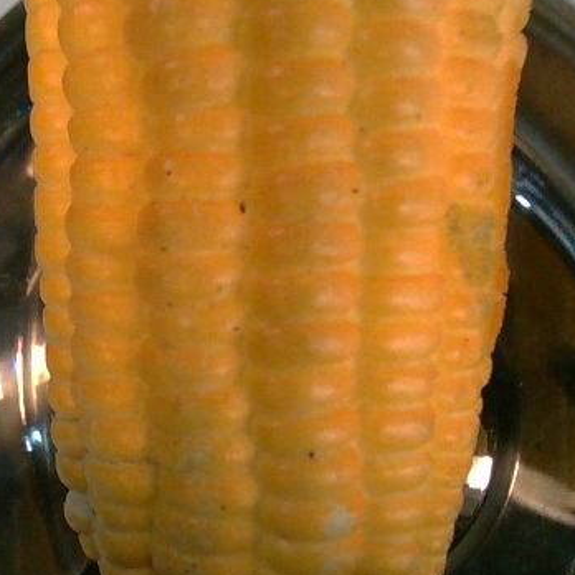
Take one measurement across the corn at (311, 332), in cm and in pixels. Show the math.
True span ≈ 4.6 cm
Edges: (47, 332), (496, 332)
Span in the image = 496 - 47 = 449 px
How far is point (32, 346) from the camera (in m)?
0.23
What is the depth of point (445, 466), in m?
0.07
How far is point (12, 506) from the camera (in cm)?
23.5
